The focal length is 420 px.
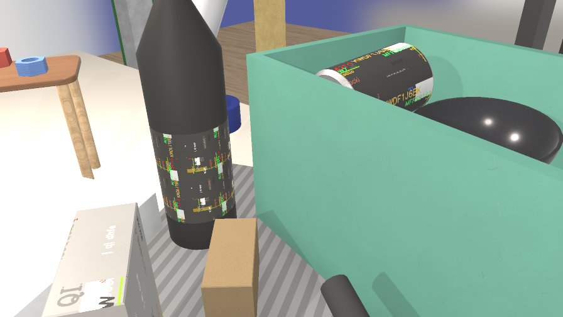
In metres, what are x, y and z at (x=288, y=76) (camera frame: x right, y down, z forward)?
(0.007, -0.080, 0.406)

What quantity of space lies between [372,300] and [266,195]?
7.30 inches

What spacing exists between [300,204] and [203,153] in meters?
0.119

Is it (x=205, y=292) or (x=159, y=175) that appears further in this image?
(x=159, y=175)

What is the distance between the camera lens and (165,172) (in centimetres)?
46.6

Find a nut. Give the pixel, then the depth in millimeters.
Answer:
(31,66), 526 millimeters

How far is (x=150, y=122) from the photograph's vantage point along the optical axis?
448 millimetres

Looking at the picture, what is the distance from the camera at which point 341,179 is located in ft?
1.258

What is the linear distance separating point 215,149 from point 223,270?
0.135 metres

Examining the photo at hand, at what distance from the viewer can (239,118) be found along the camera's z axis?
2.674 feet

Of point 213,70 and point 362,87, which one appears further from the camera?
point 213,70

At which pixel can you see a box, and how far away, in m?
(232, 269), 0.390 m

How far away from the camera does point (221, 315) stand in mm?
389

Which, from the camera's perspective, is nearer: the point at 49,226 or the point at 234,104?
the point at 49,226

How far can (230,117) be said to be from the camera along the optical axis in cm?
78.9

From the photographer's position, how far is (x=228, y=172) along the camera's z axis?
491mm

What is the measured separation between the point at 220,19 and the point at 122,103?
462mm

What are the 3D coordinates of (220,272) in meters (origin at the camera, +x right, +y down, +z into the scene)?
(-0.057, 0.106, 0.387)

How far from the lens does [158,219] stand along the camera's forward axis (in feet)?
1.758
